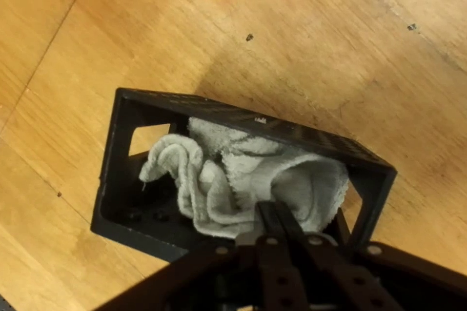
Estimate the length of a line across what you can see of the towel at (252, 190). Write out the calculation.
True size ≈ 11.3 cm
Edge pixels: (147, 160), (335, 214)
Size in the image = √((335 − 147)² + (214 − 160)²) = 196 px
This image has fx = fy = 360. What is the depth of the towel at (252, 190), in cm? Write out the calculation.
Depth = focal length × true size / size in the image = 360 × 11.3 / 196 = 20.8 cm
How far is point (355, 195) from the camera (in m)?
0.27
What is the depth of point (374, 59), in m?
0.26
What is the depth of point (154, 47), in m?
0.30
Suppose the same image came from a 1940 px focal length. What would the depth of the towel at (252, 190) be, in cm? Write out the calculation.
Depth = focal length × true size / size in the image = 1940 × 11.3 / 196 = 111.8 cm
